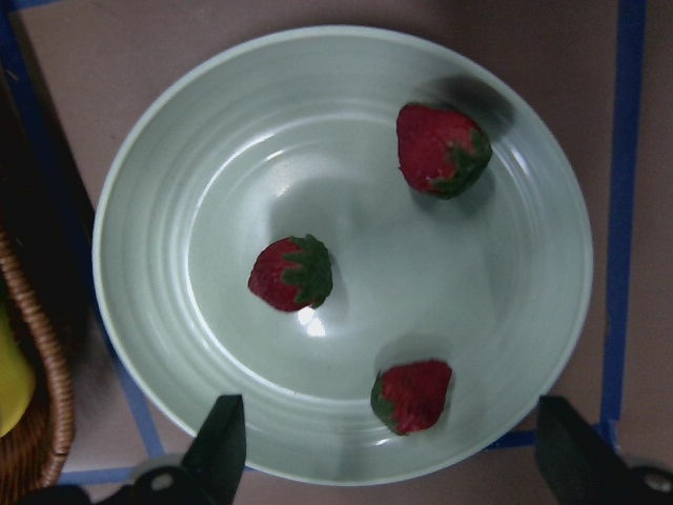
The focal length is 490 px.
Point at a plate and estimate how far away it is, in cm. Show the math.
Pixel: (269, 144)
Endpoints: (94, 255), (591, 255)
Apparent span = 591 - 94 = 497 px
Real span ≈ 19.2 cm
Distance = focal length * real span / apparent span = 490 * 19.2 / 497 = 18.9 cm
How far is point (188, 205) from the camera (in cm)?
20.5
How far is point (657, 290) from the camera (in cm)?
22.0
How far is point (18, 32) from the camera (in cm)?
19.0
